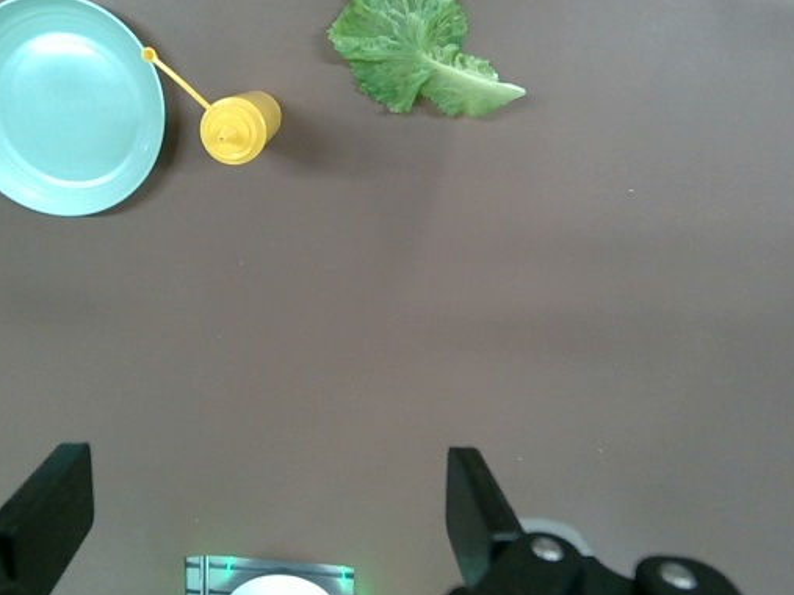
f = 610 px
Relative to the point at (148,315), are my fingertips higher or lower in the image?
lower

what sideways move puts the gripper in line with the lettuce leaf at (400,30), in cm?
8.8 centimeters to the right

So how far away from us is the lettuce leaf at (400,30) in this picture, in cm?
approximately 52.5 centimeters

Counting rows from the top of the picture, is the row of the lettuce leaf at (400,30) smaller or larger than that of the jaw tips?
smaller

